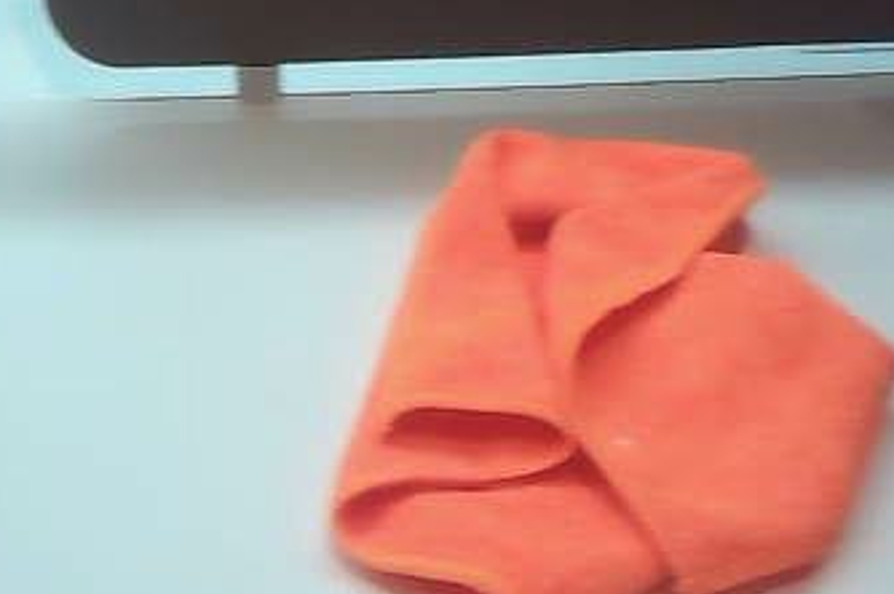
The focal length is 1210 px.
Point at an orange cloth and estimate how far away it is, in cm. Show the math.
Location: (619, 408)
Opposite edges: (395, 323), (854, 488)
Apparent size = sqrt((854 - 395)^2 + (488 - 323)^2) = 488 px
Real size: about 14.5 cm
Depth = focal length * real size / apparent size = 1210 * 14.5 / 488 = 36.0 cm
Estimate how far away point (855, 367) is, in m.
0.37
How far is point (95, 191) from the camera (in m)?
0.53
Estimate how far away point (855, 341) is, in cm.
38.0
